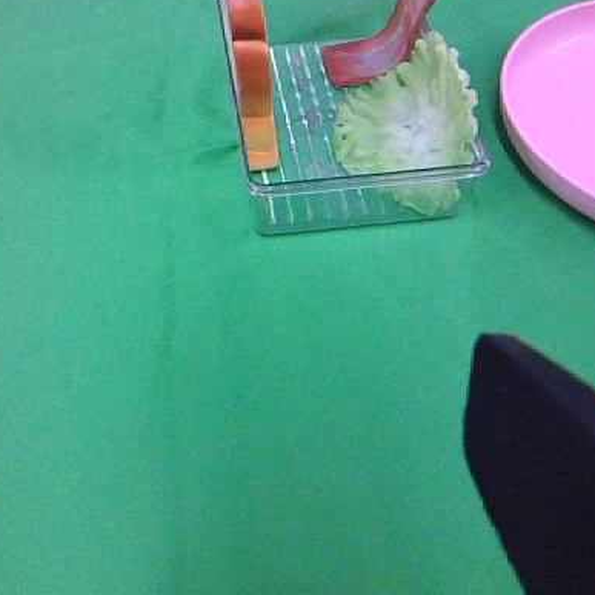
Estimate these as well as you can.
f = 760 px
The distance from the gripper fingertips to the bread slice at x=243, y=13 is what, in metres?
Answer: 0.301m
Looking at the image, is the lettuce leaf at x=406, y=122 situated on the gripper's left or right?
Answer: right
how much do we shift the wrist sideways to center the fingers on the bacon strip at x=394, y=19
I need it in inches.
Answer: right 4.9in
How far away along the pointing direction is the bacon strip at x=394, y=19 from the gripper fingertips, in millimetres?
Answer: 429mm
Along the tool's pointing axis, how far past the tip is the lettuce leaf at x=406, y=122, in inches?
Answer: 14.5in
